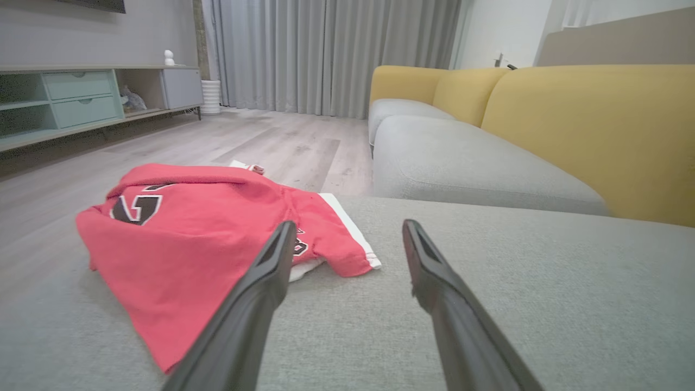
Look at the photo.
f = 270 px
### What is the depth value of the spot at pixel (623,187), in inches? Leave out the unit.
25.9

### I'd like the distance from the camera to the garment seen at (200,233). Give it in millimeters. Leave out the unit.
221

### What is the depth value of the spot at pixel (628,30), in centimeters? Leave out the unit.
98.9

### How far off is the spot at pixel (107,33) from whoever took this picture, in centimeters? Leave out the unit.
189.9

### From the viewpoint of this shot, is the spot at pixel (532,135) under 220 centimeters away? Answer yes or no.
yes

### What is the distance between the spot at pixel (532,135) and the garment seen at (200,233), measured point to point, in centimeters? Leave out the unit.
125.6

